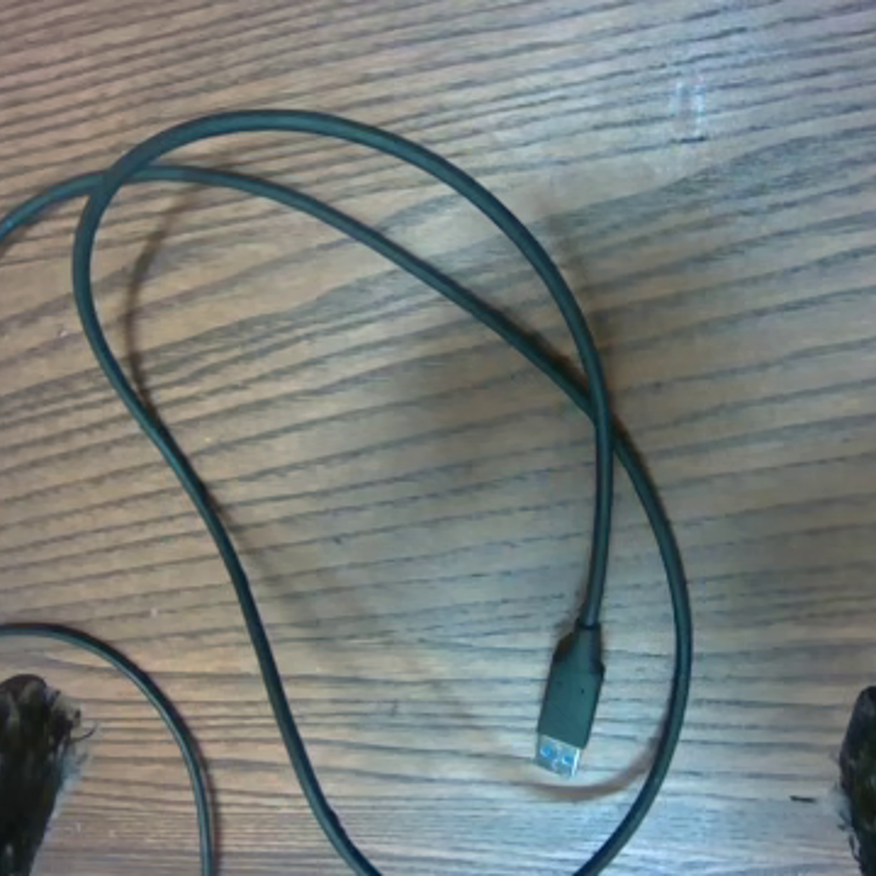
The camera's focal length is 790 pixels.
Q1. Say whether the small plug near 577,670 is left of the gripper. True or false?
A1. False.

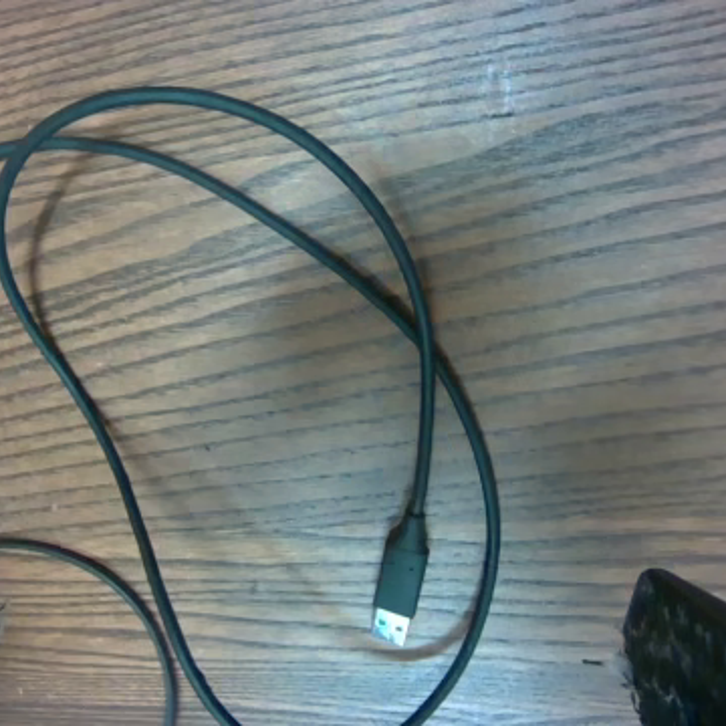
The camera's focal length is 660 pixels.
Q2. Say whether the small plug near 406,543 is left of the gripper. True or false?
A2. False.

